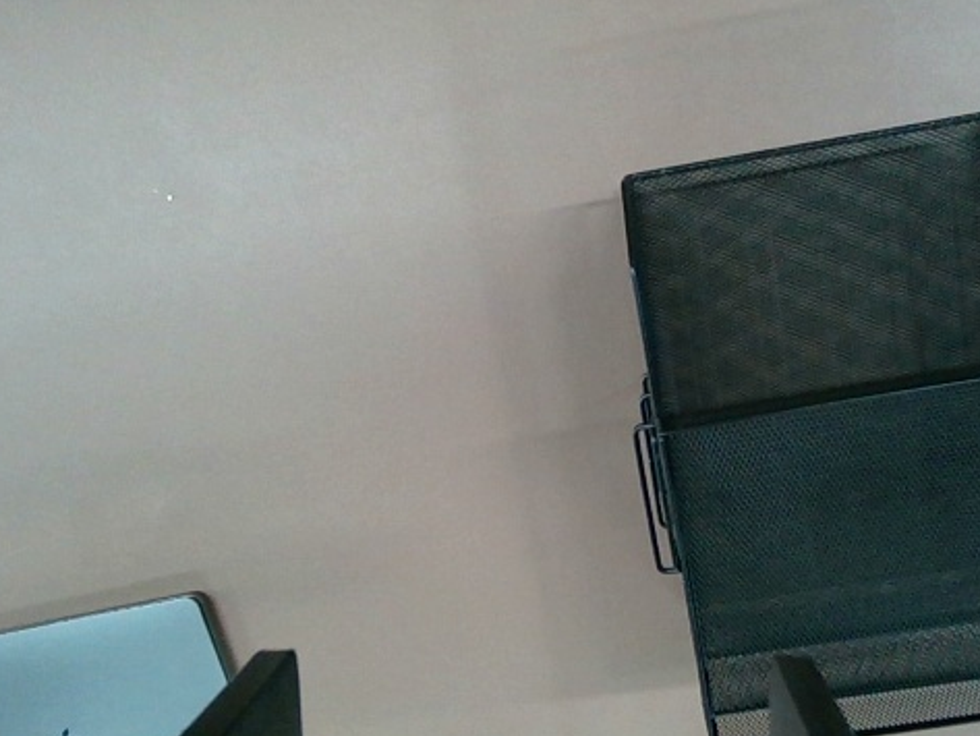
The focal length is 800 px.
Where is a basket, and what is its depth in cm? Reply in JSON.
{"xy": [887, 448], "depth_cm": 57.5}
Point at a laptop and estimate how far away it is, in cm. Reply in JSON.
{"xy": [44, 703], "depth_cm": 63.8}
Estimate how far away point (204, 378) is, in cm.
58.6
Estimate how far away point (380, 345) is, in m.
0.576
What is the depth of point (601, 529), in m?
0.600
